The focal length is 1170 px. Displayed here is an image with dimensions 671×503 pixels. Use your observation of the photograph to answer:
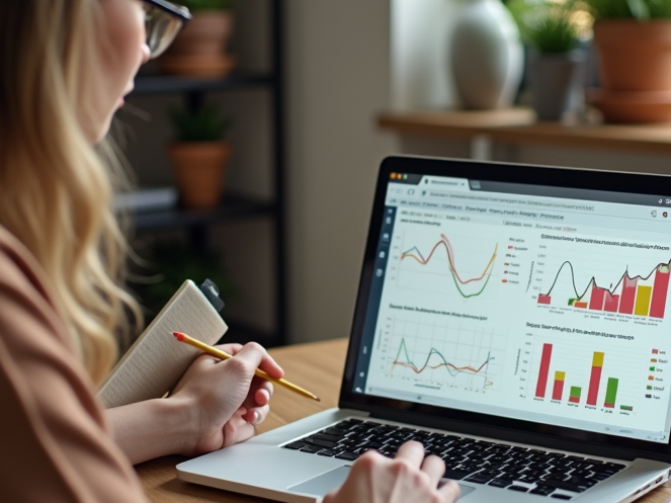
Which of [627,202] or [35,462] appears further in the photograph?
[627,202]

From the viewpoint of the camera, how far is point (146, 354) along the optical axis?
1.14 meters

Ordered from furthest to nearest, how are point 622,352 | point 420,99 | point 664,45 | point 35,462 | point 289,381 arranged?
point 420,99 > point 664,45 > point 289,381 > point 622,352 > point 35,462

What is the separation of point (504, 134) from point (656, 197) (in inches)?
52.7

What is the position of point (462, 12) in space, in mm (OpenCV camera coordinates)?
(284, -537, 2628)

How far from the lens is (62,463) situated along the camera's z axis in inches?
26.0

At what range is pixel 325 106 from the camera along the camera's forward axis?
2952mm

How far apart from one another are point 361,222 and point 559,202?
1.75m

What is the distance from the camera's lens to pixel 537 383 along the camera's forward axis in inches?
43.0

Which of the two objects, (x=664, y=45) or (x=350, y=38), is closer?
(x=664, y=45)

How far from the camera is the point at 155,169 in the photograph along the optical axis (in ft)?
11.0

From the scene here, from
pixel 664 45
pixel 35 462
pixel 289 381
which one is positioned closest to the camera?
pixel 35 462

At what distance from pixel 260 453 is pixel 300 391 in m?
0.12

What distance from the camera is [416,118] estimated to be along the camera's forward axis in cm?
260

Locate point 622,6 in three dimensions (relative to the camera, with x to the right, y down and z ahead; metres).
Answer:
(0.56, -0.48, 2.27)

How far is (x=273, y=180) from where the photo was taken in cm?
311

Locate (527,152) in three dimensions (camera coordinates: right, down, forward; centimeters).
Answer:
(44, -23, 266)

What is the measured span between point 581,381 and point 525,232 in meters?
0.15

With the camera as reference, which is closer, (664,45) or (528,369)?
(528,369)

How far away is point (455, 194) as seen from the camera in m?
1.17

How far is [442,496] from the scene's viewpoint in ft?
3.01

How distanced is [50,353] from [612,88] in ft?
5.97

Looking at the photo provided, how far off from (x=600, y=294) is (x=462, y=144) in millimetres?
1618
